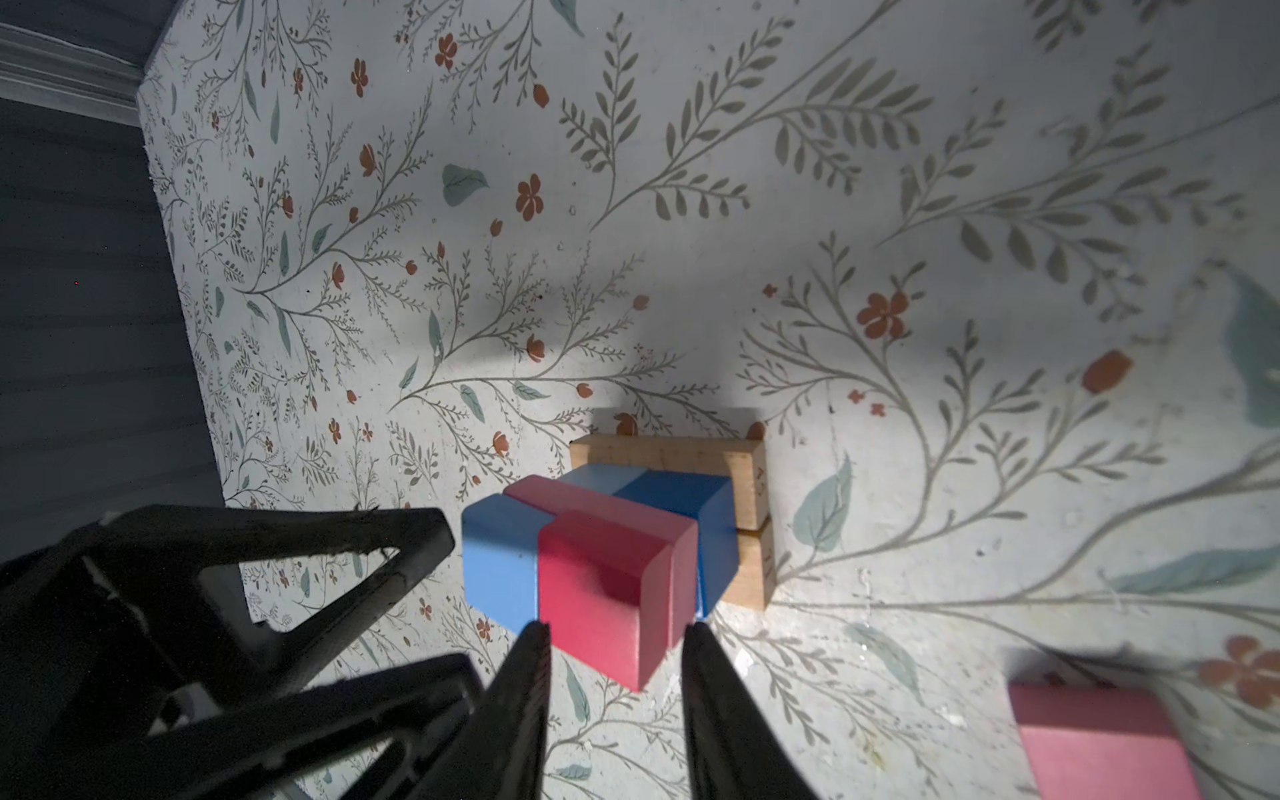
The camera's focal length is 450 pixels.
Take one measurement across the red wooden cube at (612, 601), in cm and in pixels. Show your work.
Actual size ≈ 3.2 cm
Edges: (538, 598), (665, 604)
Size in the image = √((665 − 538)² + (604 − 598)²) = 127 px
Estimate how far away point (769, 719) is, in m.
0.167
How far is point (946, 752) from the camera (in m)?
0.136
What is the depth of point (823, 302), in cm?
13.6
